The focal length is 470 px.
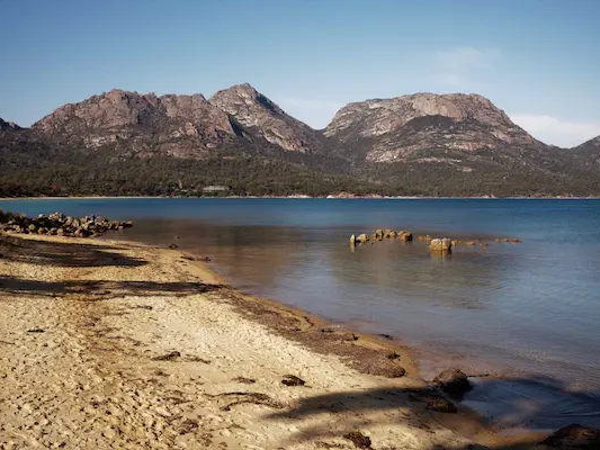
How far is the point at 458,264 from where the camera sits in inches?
1325

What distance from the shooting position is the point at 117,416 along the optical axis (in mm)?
8480

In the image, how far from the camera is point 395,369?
12392 millimetres

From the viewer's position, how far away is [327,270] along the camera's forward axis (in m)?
31.1

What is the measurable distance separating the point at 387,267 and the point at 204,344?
68.2 feet

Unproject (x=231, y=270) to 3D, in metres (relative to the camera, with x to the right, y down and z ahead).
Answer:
(-4.45, 2.96, 30.76)

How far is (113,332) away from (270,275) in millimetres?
15748

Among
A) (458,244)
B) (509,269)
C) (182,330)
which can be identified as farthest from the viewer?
(458,244)

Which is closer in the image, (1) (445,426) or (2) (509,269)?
(1) (445,426)

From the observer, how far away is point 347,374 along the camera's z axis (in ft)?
39.3

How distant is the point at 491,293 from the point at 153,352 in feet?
58.9

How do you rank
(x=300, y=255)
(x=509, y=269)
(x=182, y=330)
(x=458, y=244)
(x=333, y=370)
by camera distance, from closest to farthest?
1. (x=333, y=370)
2. (x=182, y=330)
3. (x=509, y=269)
4. (x=300, y=255)
5. (x=458, y=244)

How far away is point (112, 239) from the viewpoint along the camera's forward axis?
158 feet

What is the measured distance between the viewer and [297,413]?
933 centimetres

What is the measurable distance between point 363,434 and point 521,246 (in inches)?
1722

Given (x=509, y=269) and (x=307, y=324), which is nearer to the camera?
(x=307, y=324)

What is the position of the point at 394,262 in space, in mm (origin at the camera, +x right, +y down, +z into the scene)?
(6916, 2765, 34567)

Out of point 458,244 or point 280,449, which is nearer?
point 280,449

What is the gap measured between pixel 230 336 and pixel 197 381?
162 inches

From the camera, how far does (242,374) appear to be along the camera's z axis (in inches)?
446

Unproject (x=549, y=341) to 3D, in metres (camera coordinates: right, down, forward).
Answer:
(8.42, 3.93, 15.88)

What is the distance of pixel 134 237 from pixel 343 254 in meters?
24.5

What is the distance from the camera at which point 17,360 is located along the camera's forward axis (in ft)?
35.4
